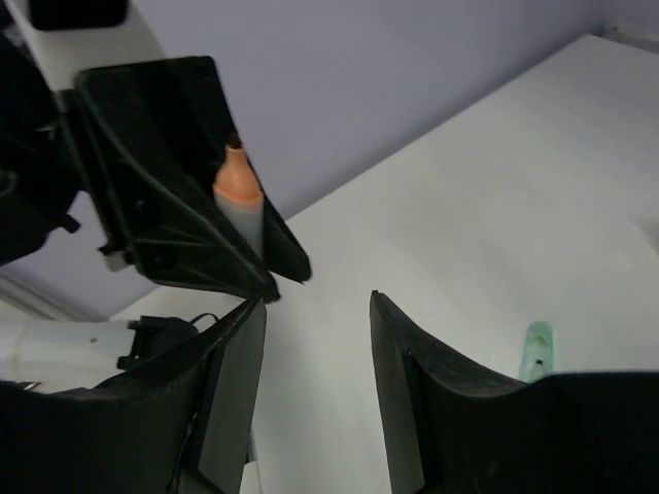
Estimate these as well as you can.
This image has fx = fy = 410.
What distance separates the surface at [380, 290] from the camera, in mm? 508 millimeters.
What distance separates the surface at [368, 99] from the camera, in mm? 634 millimeters.
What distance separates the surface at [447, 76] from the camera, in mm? 643 millimeters.
